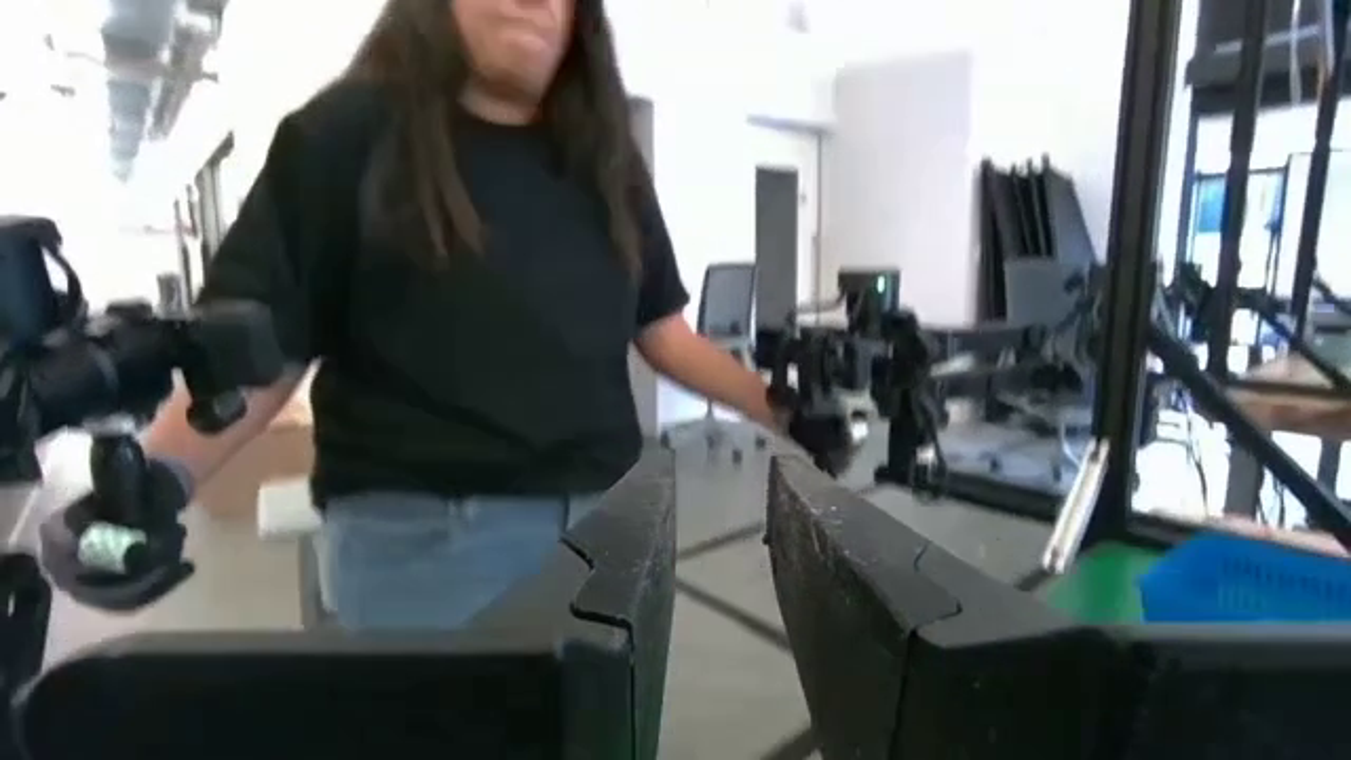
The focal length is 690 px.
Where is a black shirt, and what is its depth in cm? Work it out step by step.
Pixel: (471, 397)
Edges: (220, 249), (628, 380)
Apparent size = sqrt((628 - 220)^2 + (380 - 249)^2) = 429 px
Real size: about 40.5 cm
Distance = focal length * real size / apparent size = 690 * 40.5 / 429 = 65.1 cm
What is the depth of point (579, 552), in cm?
7.2
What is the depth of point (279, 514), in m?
1.404
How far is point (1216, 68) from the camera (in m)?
3.080
